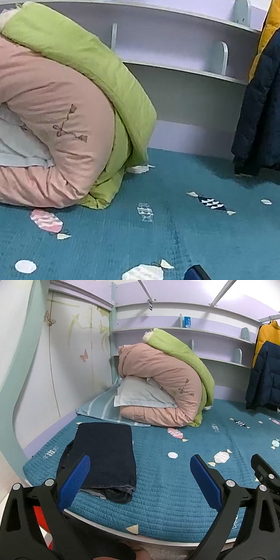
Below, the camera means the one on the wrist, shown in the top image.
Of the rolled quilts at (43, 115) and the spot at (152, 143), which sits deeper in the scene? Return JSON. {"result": "spot at (152, 143)"}
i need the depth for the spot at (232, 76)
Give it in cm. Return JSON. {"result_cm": 121.5}
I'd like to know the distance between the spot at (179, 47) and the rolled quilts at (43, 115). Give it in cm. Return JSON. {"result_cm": 76.2}
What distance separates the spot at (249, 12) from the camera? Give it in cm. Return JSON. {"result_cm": 103.5}
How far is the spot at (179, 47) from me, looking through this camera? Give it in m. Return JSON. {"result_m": 1.184}
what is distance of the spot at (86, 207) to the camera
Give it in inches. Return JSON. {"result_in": 28.9}
